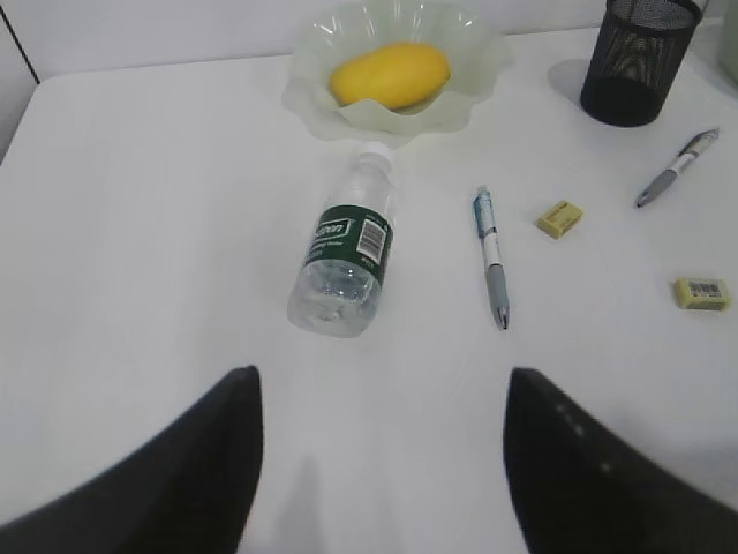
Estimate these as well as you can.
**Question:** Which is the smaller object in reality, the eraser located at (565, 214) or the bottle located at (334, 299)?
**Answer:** eraser

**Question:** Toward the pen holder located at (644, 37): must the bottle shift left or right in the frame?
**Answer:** right

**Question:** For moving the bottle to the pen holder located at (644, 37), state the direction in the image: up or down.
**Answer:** up

